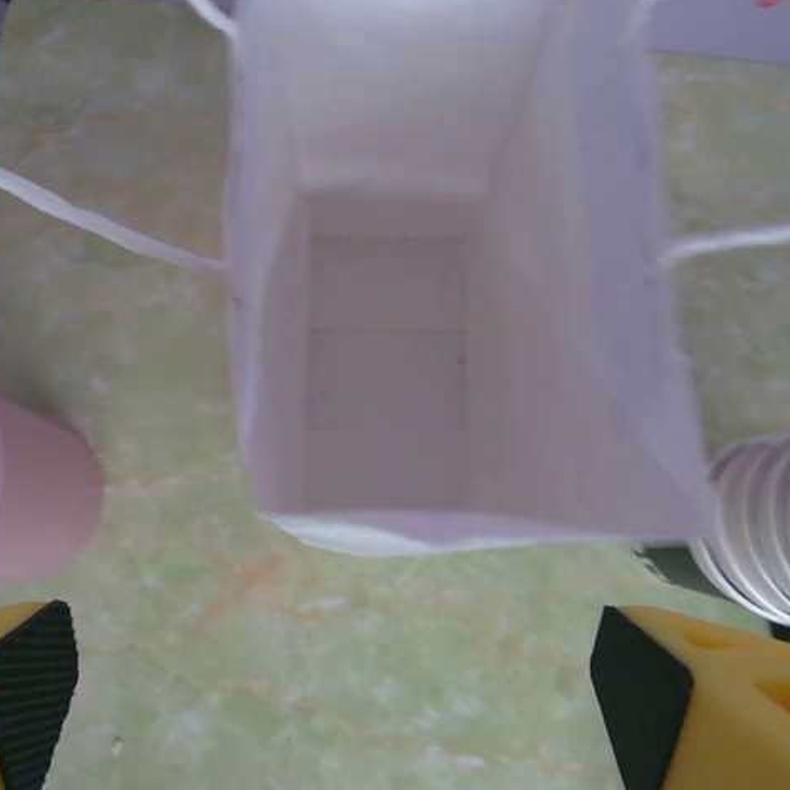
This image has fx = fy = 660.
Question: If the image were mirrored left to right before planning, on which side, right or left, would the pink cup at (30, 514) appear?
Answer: right

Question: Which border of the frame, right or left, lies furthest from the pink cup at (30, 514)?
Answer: right

